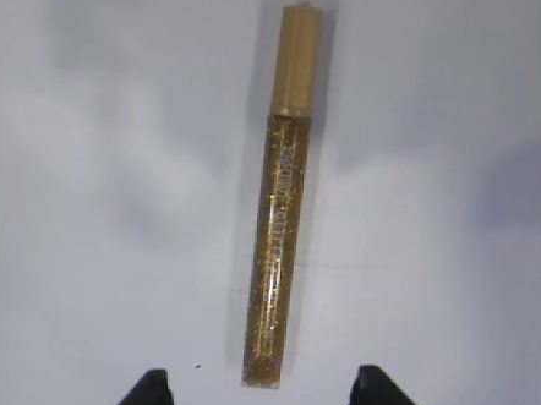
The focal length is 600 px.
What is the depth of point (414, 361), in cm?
21.9
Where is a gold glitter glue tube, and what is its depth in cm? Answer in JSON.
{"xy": [287, 131], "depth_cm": 18.7}
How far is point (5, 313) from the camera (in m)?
0.23
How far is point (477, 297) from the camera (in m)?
0.21
